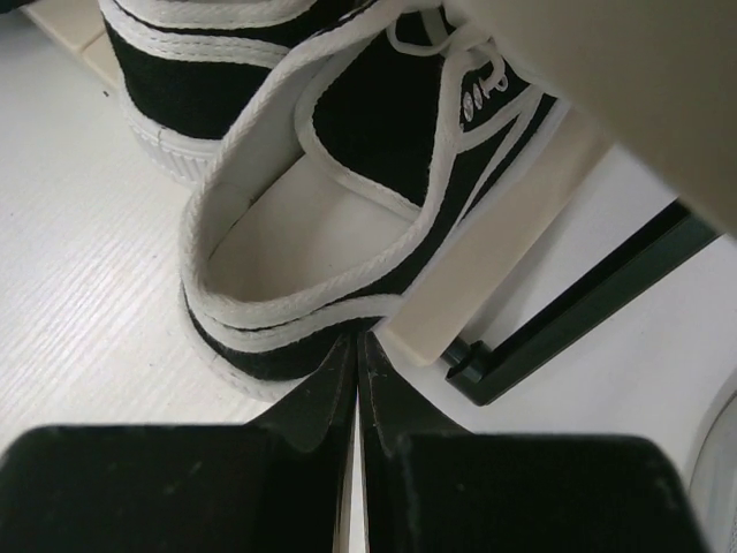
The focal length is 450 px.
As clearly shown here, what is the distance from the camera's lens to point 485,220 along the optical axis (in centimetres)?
21.5

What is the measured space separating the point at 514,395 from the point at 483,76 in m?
0.15

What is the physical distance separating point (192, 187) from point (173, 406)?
0.349 ft

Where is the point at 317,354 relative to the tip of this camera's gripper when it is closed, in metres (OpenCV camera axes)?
(-0.012, 0.003, -0.010)

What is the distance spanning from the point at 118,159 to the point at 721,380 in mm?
341

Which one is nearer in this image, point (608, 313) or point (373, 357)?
point (373, 357)

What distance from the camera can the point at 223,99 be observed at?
156 mm

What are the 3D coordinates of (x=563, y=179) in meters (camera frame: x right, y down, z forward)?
(0.096, -0.050, 0.222)

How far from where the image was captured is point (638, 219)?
0.25 metres

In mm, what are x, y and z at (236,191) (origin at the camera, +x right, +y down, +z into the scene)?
(-43, -29, 146)

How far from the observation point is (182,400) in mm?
220

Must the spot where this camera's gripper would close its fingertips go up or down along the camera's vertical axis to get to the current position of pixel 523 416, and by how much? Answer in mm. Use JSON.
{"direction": "down", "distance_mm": 49}

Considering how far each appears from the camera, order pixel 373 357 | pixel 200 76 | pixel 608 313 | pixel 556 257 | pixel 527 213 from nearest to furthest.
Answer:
1. pixel 373 357
2. pixel 200 76
3. pixel 608 313
4. pixel 527 213
5. pixel 556 257

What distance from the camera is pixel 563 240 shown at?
0.24m

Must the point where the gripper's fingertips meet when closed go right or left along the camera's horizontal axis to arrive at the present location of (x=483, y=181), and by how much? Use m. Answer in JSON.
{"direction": "right", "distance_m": 0.044}

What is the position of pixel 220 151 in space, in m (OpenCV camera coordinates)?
(-0.043, -0.037, 0.130)

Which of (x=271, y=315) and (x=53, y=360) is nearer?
(x=271, y=315)

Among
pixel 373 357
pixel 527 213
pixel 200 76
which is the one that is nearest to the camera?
pixel 373 357

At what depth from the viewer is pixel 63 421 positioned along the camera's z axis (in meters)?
0.21

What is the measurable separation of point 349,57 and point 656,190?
0.644ft

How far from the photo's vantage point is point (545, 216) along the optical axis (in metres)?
0.22

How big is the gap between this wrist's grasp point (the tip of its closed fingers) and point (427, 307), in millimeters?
65

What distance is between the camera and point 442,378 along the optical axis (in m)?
0.23

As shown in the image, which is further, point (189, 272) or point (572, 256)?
point (572, 256)

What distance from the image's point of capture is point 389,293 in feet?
0.47

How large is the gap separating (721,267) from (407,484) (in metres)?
0.29

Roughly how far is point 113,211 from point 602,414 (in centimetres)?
27.4
